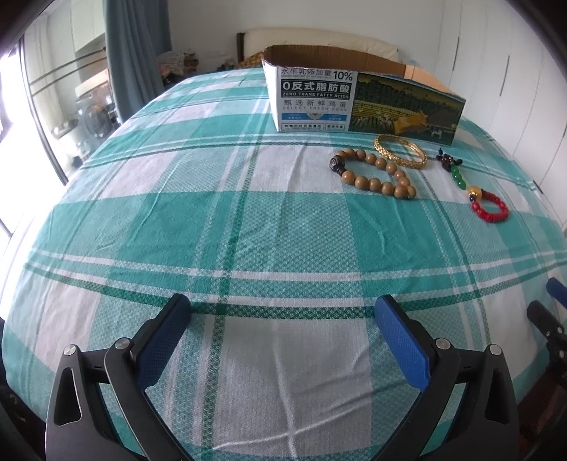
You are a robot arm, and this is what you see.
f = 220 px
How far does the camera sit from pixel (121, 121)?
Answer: 119.2 centimetres.
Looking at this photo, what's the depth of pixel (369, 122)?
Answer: 22.7 centimetres.
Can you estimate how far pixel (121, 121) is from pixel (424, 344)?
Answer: 195.4 centimetres.
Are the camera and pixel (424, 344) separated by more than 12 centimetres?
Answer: Nope.
